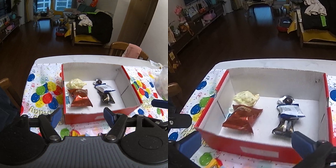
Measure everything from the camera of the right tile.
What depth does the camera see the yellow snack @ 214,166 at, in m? 0.308
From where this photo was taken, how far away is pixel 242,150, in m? 0.302
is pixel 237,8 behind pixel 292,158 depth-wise Yes.
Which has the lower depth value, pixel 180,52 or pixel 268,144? pixel 268,144
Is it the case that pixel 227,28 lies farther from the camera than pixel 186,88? Yes.
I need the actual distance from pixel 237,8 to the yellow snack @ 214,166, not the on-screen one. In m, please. 4.857
